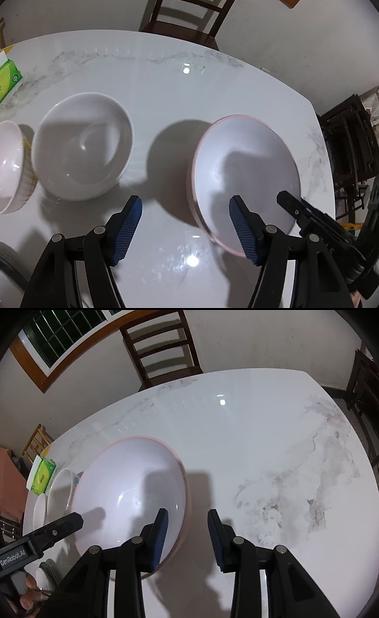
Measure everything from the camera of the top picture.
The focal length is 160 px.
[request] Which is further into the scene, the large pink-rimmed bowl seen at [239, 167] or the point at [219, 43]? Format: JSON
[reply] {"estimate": "point at [219, 43]"}
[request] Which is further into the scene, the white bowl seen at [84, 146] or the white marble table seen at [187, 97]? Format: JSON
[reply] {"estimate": "white marble table"}
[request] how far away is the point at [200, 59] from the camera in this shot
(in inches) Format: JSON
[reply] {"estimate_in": 12.3}
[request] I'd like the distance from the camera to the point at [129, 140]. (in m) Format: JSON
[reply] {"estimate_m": 0.144}
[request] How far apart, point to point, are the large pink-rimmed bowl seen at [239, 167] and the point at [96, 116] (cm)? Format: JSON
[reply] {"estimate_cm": 20.0}
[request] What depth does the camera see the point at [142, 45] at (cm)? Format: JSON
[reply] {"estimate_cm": 27.7}
